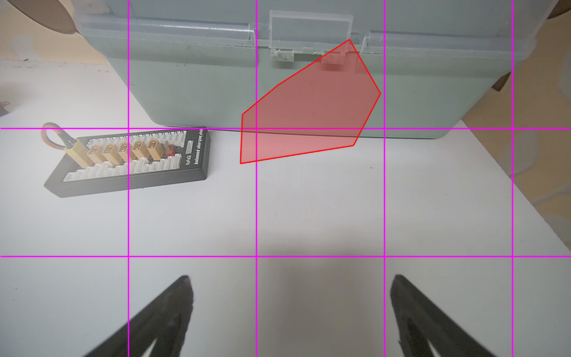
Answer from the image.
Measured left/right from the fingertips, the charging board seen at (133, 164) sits 0.17 m left.
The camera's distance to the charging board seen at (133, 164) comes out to 0.21 m.
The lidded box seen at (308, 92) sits 0.17 m from the gripper's fingertips.
